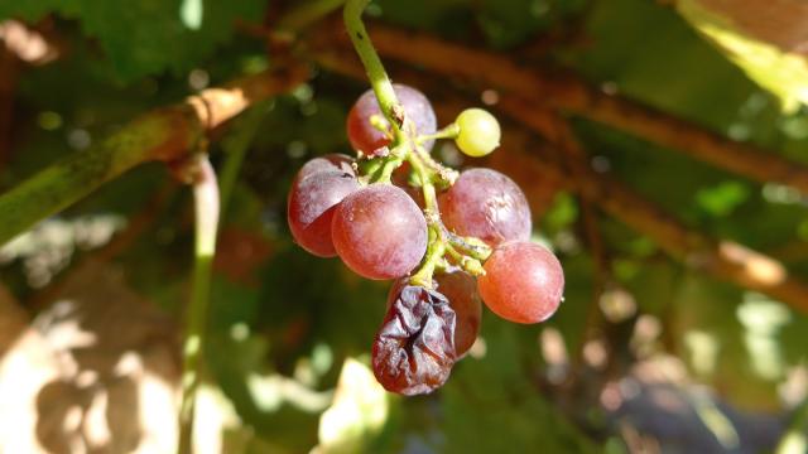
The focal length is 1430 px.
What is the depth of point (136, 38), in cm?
32.7
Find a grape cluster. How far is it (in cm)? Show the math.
Pixel: (426, 236)
Edges: (352, 107), (476, 337)
Apparent size = sqrt((476 - 352)^2 + (337 - 107)^2) = 261 px
Real size ≈ 4.3 cm
Distance from the camera = focal length * real size / apparent size = 1430 * 4.3 / 261 = 23.6 cm
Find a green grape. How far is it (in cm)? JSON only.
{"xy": [477, 133], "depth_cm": 24.9}
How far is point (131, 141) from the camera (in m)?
0.27
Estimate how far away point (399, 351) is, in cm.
22.8
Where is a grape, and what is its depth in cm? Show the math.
Pixel: (414, 342)
Edges: (404, 394), (426, 289)
Apparent size = sqrt((426 - 404)^2 + (394 - 289)^2) = 107 px
Real size ≈ 1.7 cm
Distance from the camera = focal length * real size / apparent size = 1430 * 1.7 / 107 = 22.7 cm
